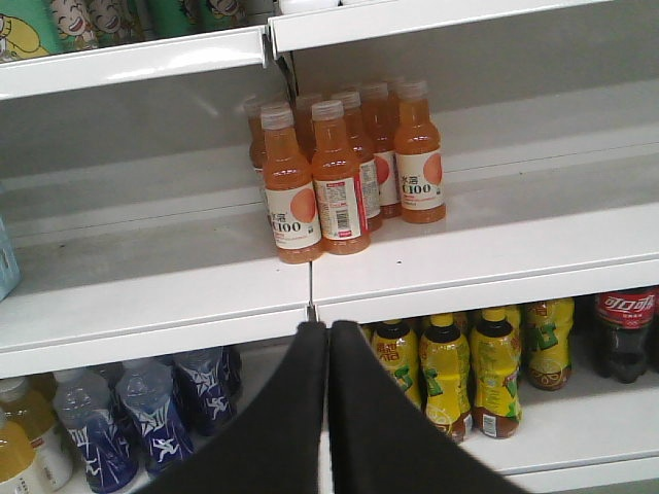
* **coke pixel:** <630, 310>
